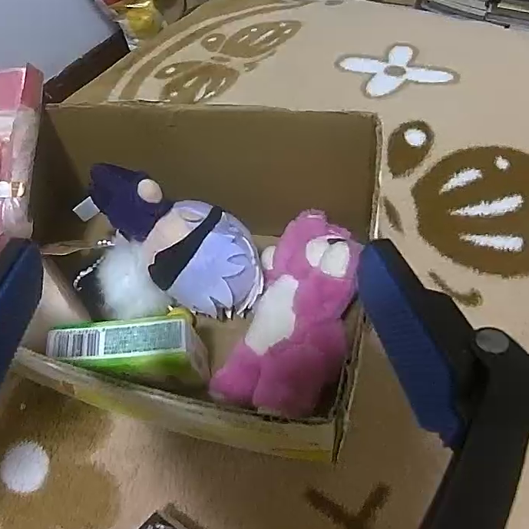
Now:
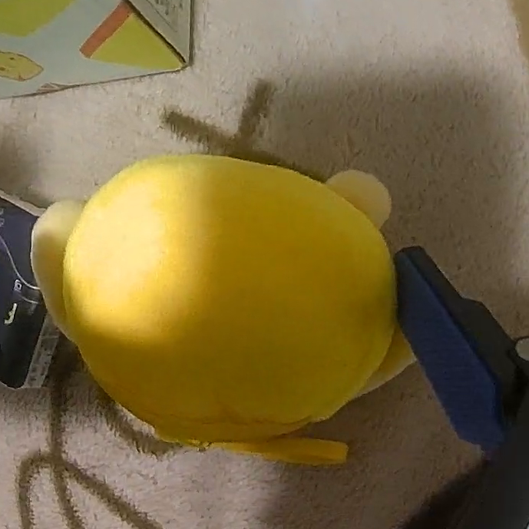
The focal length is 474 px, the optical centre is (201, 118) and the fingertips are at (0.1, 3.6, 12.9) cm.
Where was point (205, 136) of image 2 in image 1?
[333, 512]
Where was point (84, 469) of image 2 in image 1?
out of view
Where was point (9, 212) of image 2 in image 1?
out of view
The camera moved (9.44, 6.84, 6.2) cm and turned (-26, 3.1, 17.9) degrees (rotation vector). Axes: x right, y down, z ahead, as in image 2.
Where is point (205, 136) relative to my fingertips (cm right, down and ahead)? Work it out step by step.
In image 1: (333, 512)
Lens distortion: too large to triangulate
Depth by eye ≈ 16.7 cm
Right of the camera = (x - centre x) * depth / focal length = (205 - 201) * 16.7 / 474 = 0.1 cm
Down from the camera = (y - centre y) * depth / focal length = (136 - 118) * 16.7 / 474 = 0.6 cm
Offset = (right, down, depth) - fingertips = (0.1, 0.6, 16.7) - (0.1, 3.6, 12.9) = (0.0, -3.0, 3.8) cm
Would closing now pinch that exact spot? no
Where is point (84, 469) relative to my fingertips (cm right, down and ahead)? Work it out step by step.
In image 1: out of view, so can't triangulate
Depth by eye ≈ 13.8 cm
Right of the camera ≈ -4.4 cm
Down from the camera ≈ 13.2 cm
Offset = (right, down, depth) - fingertips = (-4.4, 13.2, 13.8) - (0.1, 3.6, 12.9) = (-4.5, 9.6, 0.9) cm
Would closing now pinch that exact spot? no
